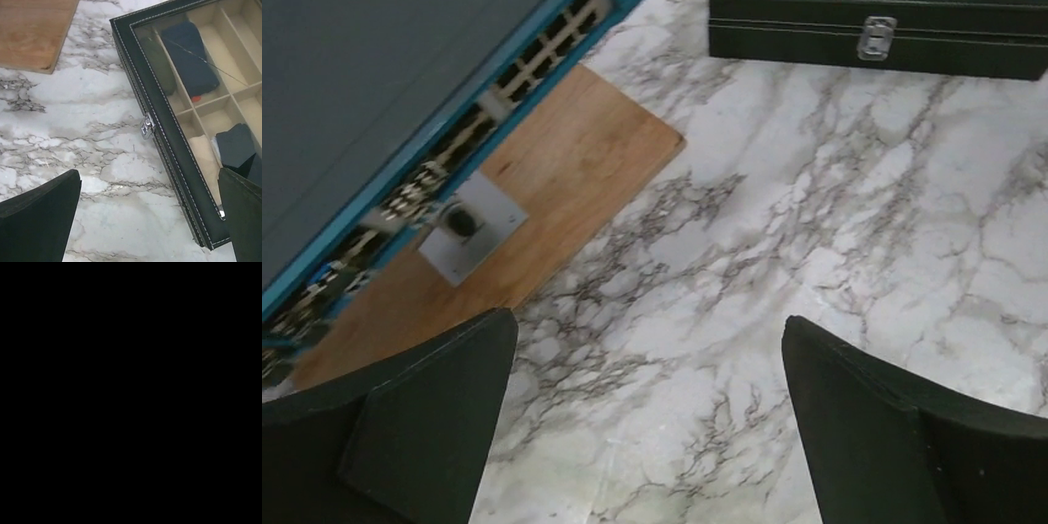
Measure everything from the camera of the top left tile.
wondering how long the dark blue fabric roll at pixel <189, 48> is
Roughly is fine. Don't use digits.
=> Twelve centimetres
Need depth of the dark blue fabric roll at pixel <189, 48> from the camera. Roughly is fine. Don't use digits.
=> Thirty-six centimetres
